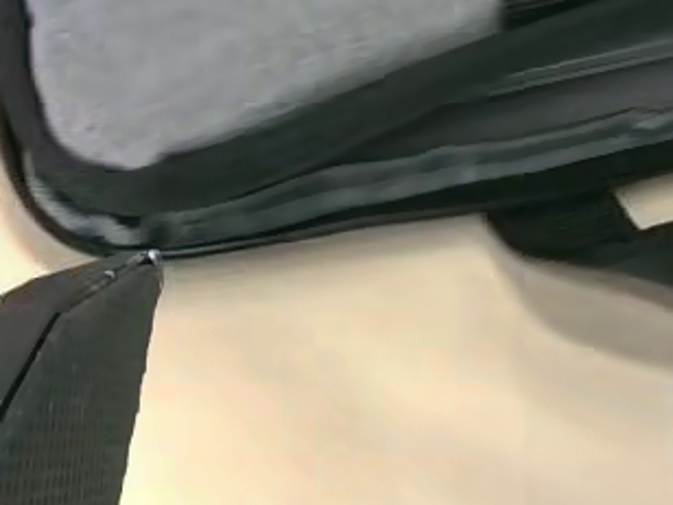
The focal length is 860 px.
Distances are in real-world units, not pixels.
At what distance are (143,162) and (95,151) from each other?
11mm

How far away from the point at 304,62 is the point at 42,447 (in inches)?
4.59

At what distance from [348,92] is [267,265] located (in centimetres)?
5.6

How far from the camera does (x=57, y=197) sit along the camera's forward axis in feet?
0.594

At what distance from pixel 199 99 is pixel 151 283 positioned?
0.080 m

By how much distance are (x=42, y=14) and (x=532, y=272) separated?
5.03 inches

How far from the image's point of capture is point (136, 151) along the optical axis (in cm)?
17.1

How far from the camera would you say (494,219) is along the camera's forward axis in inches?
8.07

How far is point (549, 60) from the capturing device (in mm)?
171

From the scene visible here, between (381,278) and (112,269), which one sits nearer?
(112,269)

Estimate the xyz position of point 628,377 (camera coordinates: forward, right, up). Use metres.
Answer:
(0.182, 0.062, -0.027)

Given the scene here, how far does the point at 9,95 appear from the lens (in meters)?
0.194

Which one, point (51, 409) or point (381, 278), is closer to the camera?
point (51, 409)

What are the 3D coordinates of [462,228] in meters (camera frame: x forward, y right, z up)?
(0.210, 0.031, 0.006)

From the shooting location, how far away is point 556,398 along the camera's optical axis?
0.595ft

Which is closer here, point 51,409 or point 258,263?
point 51,409

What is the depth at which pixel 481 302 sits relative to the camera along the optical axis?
198 mm

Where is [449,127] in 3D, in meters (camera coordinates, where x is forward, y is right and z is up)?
(0.176, 0.023, 0.026)

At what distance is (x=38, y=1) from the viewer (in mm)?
200

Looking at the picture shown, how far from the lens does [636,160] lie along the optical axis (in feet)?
0.630
